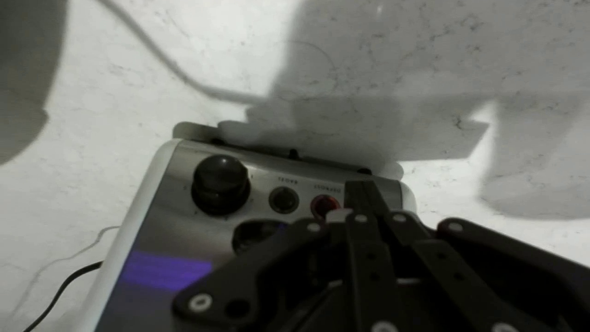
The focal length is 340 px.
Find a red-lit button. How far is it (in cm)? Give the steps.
Pixel: (324, 203)
Opposite edges: (312, 214), (333, 197)
Size in the image = √((333 - 312)² + (214 - 197)²) = 27 px
Actual size ≈ 1.5 cm
Distance from the camera = focal length × actual size / size in the image = 340 × 1.5 / 27 = 18.9 cm
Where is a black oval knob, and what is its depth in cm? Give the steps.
Pixel: (220, 190)
Opposite edges: (220, 155), (220, 214)
Size in the image = 214 - 155 = 59 px
Actual size ≈ 3.1 cm
Distance from the camera = focal length × actual size / size in the image = 340 × 3.1 / 59 = 17.9 cm
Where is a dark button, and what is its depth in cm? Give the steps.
Pixel: (283, 198)
Opposite edges: (269, 200), (298, 200)
Size in the image = 298 - 269 = 29 px
Actual size ≈ 1.6 cm
Distance from the camera = focal length × actual size / size in the image = 340 × 1.6 / 29 = 18.8 cm
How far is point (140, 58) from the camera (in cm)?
18.1
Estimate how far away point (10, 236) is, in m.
0.464
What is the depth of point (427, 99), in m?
0.177
